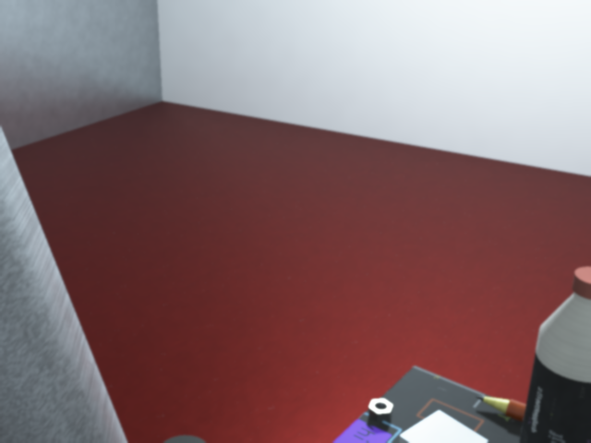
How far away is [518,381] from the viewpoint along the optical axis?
6.065 ft

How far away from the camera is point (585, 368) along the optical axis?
0.545 metres

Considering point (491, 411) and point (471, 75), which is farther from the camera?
point (471, 75)

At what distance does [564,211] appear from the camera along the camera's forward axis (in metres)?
2.895

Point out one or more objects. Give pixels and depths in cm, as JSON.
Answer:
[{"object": "nut", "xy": [379, 410], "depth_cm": 66.7}]

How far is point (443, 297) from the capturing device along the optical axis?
2237 millimetres

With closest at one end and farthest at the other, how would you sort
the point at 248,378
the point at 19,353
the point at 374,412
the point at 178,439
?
the point at 19,353
the point at 178,439
the point at 374,412
the point at 248,378

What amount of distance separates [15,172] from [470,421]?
57.8cm

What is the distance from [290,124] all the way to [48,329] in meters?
3.816

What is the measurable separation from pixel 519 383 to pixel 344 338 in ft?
1.535

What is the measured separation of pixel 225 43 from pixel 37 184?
4.700ft

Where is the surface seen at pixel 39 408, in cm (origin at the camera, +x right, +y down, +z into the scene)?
(-6.0, 4.4, 17.3)

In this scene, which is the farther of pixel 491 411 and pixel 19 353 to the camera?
pixel 491 411

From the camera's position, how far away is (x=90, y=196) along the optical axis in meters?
2.934

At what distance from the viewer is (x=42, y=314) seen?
6.92 inches

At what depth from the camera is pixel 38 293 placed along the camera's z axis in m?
0.175

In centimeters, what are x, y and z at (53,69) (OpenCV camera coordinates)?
(-117.7, -73.8, 356.7)

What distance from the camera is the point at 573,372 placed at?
550 millimetres
